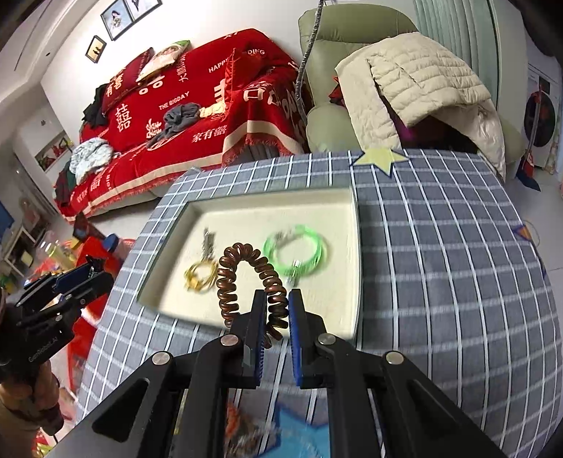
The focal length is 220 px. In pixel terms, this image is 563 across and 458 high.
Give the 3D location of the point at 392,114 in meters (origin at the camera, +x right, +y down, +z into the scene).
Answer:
(0.307, -0.319, 0.509)

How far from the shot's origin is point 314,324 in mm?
85

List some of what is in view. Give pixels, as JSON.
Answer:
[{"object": "copper-brown spiral band", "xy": [245, 280]}, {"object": "gold chain", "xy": [200, 278]}, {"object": "bright green bracelet", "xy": [300, 252]}]

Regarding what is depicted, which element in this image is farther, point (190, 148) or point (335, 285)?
point (190, 148)

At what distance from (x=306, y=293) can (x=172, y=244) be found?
9.32 inches

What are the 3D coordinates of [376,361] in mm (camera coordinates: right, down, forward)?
(34, 46, 63)

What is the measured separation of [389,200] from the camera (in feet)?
1.034

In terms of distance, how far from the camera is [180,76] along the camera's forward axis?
1.259m

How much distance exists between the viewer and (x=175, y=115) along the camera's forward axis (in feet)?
3.935

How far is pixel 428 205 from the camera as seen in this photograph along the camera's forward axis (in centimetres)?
28.8

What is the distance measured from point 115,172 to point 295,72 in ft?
4.710

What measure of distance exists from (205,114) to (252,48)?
0.559 meters

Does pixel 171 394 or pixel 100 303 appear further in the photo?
pixel 100 303

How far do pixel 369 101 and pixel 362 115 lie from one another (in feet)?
0.175

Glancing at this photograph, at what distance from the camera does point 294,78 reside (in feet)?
3.840

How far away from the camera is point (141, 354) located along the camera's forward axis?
23.7 centimetres

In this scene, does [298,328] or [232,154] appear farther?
[232,154]

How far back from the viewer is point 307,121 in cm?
76.4
